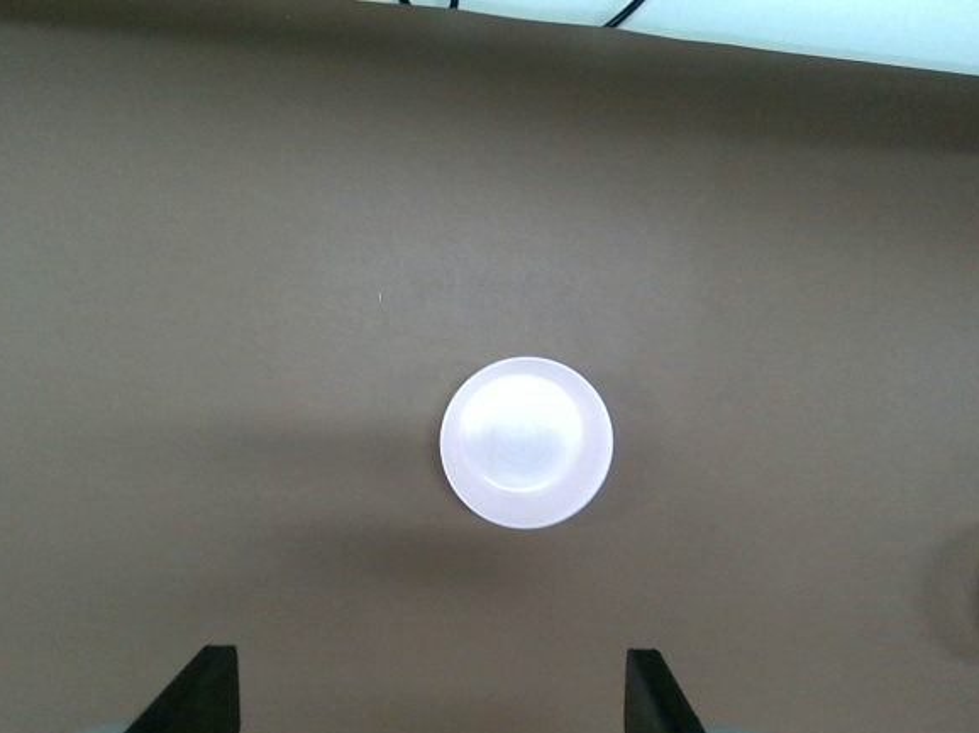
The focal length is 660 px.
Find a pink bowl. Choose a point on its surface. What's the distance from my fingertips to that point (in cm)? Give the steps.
Where the fingertips would meet: pixel (434, 661), depth ≈ 16.4 cm
Pink bowl: pixel (529, 444), depth ≈ 49.5 cm
Forward = object depth − fingertip depth = 49.5 − 16.4 = 33.1 cm
Right of the fingertips ≈ 5.0 cm
Down from the fingertips ≈ -3.9 cm
Total distance = √(forward² + right² + down²) = √(33.1² + 5.0² + (-3.9)²) = 33.7 cm
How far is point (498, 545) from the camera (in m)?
0.50
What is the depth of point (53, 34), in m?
0.46
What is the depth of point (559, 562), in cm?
50.5
